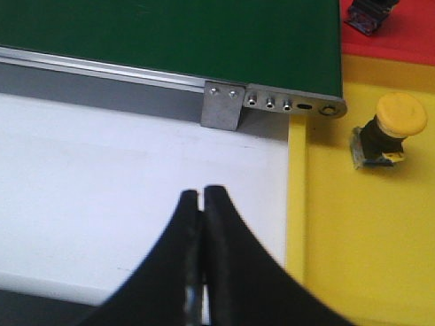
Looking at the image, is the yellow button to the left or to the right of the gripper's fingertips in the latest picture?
Right
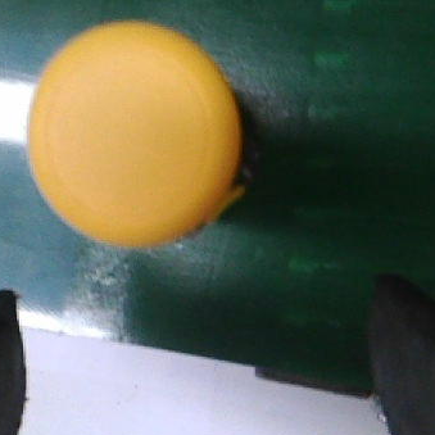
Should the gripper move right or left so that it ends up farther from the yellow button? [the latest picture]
Right
